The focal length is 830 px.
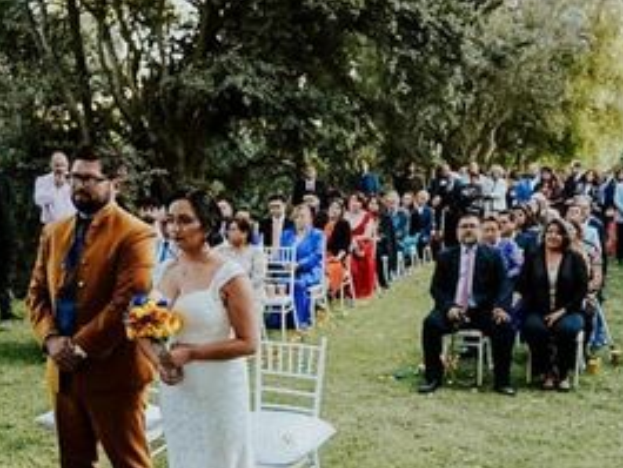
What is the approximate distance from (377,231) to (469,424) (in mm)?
8211

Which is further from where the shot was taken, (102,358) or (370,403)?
(370,403)

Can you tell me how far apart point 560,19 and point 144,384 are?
90.2ft

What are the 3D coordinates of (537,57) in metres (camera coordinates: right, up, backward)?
(8.02, 6.21, -29.21)

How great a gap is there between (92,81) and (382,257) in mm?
6831

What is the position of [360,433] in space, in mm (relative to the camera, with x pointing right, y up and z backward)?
(407, -1618, -6647)

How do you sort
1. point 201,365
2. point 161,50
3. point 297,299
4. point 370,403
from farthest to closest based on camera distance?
point 161,50 > point 297,299 > point 370,403 > point 201,365

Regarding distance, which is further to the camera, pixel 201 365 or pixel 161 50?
pixel 161 50

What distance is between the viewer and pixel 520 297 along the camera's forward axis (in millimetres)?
8315

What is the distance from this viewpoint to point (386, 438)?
6518mm

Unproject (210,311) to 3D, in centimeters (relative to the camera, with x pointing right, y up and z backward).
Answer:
(-46, -37, -402)

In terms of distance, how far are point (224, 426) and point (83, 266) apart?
1.18 metres

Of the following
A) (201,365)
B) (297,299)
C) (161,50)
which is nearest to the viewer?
(201,365)

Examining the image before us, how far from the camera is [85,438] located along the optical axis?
4623 millimetres

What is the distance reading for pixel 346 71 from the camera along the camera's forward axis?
55.2 ft

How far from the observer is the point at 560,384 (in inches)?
311

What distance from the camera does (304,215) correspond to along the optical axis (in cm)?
1130

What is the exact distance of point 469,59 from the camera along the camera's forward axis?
643 inches

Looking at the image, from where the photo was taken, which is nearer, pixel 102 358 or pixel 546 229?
pixel 102 358

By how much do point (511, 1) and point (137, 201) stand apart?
17.3 meters

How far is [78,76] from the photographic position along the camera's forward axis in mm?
16659

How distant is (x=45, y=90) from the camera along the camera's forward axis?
16182mm

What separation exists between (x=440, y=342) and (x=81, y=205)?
4.58 metres
